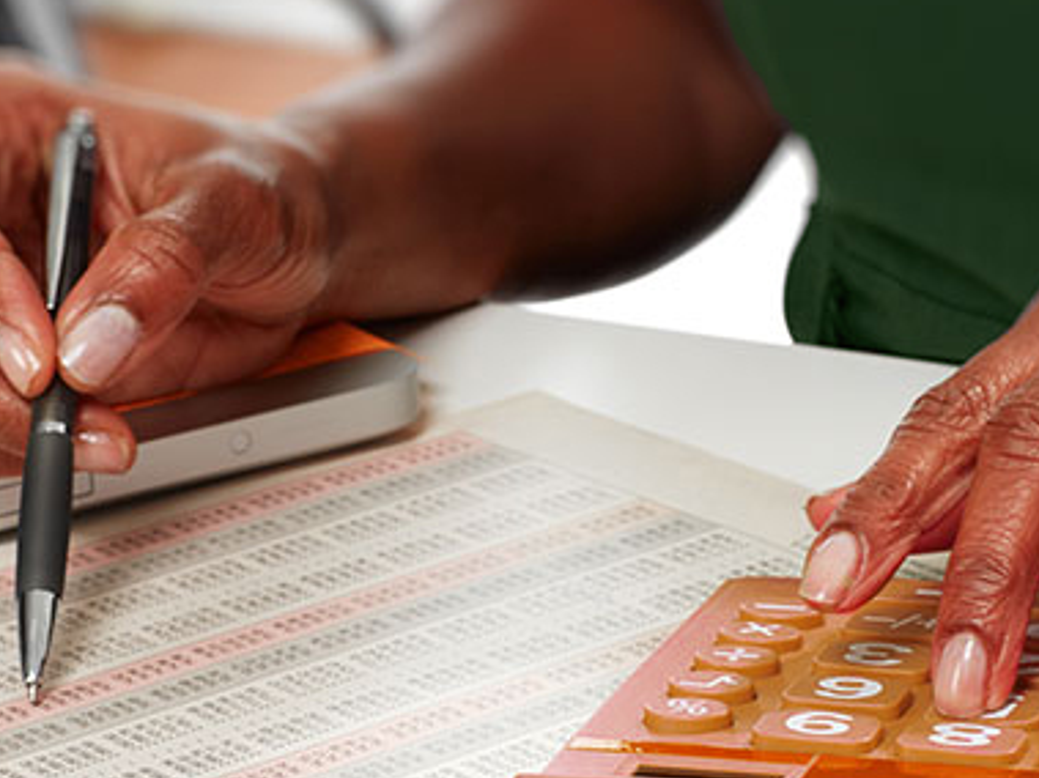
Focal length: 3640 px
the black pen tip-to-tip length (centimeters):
12.3
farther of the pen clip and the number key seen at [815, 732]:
pen clip
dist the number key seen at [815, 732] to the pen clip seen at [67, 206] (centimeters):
26.7
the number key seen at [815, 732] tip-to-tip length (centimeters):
2.2
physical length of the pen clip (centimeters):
4.6
